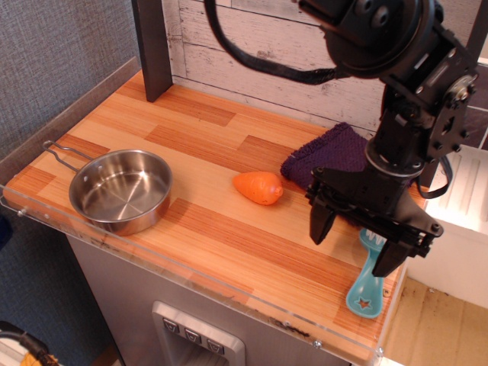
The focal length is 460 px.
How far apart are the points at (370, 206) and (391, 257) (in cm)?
4.6
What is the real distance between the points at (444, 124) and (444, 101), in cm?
2.0
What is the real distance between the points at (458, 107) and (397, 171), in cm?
5.5
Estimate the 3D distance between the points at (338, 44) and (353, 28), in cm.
2.9
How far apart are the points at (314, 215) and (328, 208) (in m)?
0.017
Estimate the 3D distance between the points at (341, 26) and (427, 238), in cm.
21.0
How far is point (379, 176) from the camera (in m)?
0.318
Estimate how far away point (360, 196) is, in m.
0.337
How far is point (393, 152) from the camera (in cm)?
30.0
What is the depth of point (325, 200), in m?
0.359
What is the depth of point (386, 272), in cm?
36.3
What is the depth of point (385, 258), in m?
0.354
